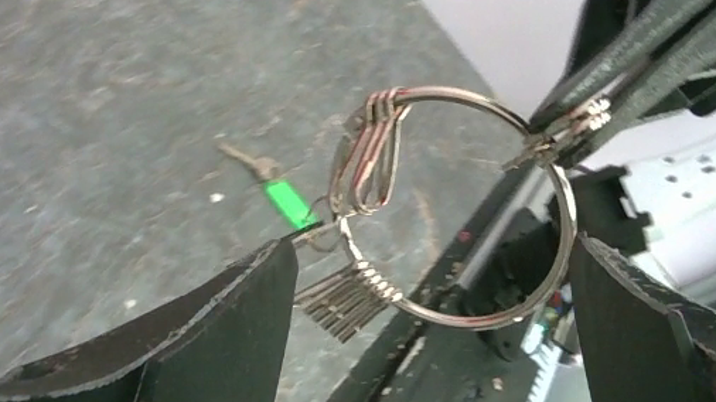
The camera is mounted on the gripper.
Query: How far are the gripper fingertips from the green key at (x=286, y=203)? Use a full sentence.
Result: From the end effector fingertips to the green key at (x=286, y=203) it is 13.0 in.
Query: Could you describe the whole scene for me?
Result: A large metal ring with several metal pieces hanging on it is seen between two dark gripper fingers. A key with a bright green tag is near the ring, above a worn grey surface. Dark bars and some white and black equipment are on the right side.
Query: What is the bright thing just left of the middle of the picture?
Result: It is a green tag attached to a key.
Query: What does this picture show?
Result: It shows a big metal ring holding metal pieces and a green-tagged key, viewed from a gripper above a scuffed grey surface.
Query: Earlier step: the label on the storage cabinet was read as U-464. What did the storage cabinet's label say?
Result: U-464
